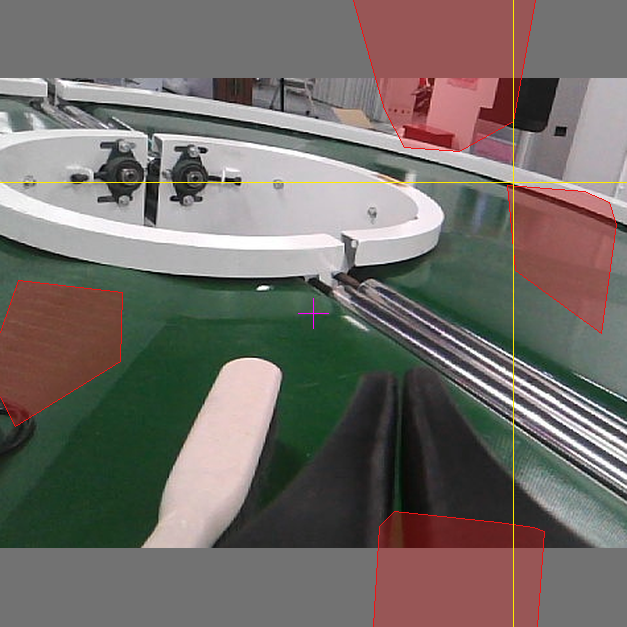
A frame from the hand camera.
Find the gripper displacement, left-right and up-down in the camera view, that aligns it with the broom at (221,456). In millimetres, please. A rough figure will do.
left: 82, down: 130
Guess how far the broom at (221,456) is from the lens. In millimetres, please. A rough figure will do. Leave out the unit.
313
